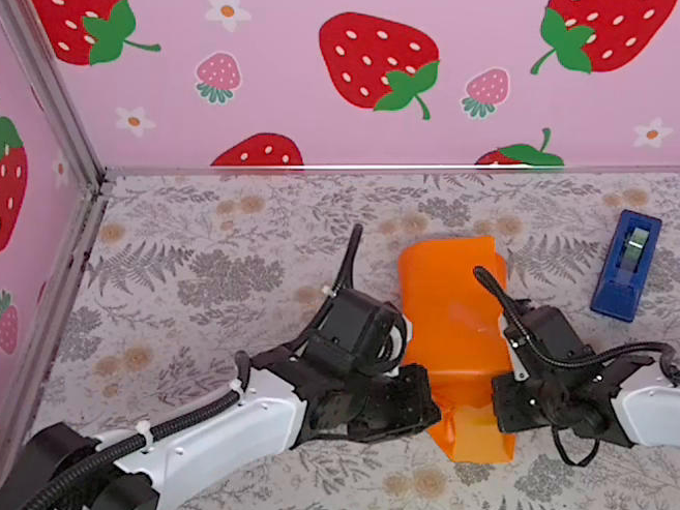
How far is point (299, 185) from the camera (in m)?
1.231
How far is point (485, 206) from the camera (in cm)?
119.8
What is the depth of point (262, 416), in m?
0.589
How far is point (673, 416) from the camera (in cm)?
62.8
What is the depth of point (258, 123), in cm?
120.7
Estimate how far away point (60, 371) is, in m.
1.008
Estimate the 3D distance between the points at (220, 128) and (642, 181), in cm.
68.7
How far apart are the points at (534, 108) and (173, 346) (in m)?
0.646
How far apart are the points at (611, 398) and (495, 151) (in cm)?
65.8
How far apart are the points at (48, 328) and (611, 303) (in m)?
0.809
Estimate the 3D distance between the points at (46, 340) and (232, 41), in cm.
50.8
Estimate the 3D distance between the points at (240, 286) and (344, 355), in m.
0.440
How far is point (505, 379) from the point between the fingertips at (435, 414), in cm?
9.2
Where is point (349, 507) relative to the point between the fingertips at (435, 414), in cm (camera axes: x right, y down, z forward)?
-10.1, 11.3, 1.4
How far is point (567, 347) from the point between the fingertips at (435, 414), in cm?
20.0
